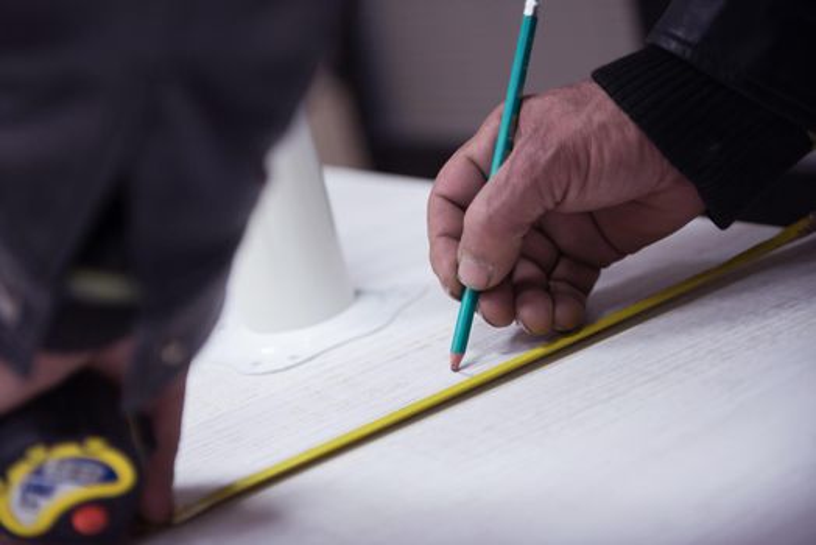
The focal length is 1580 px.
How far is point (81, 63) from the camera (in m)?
0.491
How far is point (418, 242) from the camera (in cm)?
87.4
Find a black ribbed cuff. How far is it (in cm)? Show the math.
Position in the image: (704, 128)
Opposite edges: (612, 63), (774, 179)
Size in pixels = √((774 − 612)² + (179 − 63)²) = 199 px
Actual size ≈ 9.0 cm
Distance from the camera = focal length × actual size / size in pixels = 1580 × 9.0 / 199 = 71.5 cm
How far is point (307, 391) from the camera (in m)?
0.701
